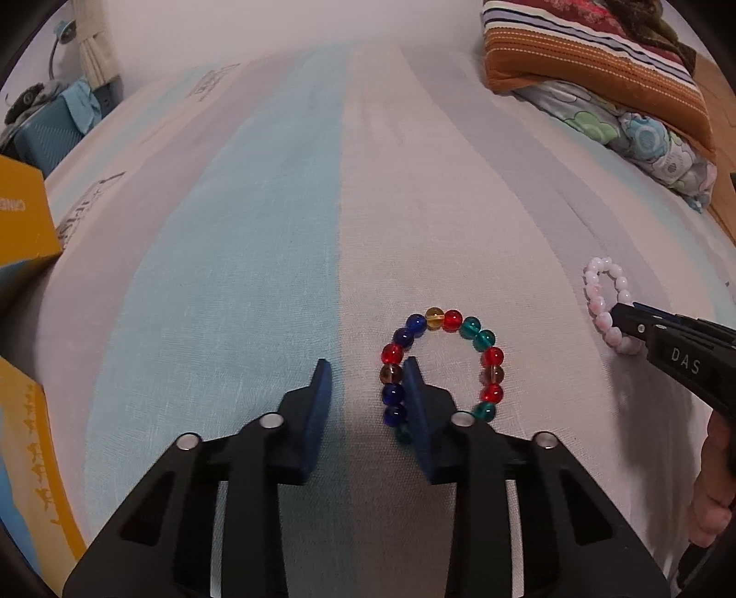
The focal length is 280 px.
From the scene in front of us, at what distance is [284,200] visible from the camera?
193mm

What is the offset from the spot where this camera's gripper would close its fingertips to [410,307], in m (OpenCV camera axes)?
(0.023, -0.032, 0.008)

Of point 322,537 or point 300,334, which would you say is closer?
point 322,537

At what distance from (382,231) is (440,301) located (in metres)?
0.060

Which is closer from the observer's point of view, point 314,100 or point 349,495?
point 349,495

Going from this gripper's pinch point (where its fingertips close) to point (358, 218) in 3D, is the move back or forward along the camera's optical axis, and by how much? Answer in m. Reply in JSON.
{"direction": "forward", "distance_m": 0.048}

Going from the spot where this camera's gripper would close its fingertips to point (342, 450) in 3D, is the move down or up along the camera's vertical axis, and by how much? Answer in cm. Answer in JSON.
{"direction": "down", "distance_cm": 2.3}

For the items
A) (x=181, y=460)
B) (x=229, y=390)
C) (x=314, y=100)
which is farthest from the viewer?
(x=314, y=100)

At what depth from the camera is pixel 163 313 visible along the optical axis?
13.3 centimetres

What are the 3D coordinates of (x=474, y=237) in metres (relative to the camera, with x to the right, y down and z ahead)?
(0.070, -0.042, 0.171)

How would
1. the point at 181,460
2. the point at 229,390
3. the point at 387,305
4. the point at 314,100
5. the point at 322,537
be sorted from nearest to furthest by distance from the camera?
1. the point at 181,460
2. the point at 322,537
3. the point at 229,390
4. the point at 387,305
5. the point at 314,100

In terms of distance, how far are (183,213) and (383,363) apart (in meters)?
0.196

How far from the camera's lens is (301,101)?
35.0 cm

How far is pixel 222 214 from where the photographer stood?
7.29 inches

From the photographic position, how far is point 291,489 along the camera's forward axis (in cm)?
8.9

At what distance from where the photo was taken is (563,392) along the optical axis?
11.2 cm

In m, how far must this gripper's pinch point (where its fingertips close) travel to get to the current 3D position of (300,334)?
0.036

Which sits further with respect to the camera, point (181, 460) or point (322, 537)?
point (322, 537)

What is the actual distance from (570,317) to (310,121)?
34.2 centimetres

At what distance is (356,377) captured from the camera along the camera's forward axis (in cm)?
11.7

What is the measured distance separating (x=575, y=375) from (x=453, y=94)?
52.9 cm

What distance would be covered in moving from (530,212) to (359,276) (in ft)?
0.513

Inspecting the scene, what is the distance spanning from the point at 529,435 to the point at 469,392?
1.45 inches

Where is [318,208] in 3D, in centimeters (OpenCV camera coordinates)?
(-3.2, -6.5, 18.6)

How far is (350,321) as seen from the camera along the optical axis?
0.437 feet

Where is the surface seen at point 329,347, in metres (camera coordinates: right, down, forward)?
(-0.016, 0.020, 0.125)

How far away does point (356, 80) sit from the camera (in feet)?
1.388
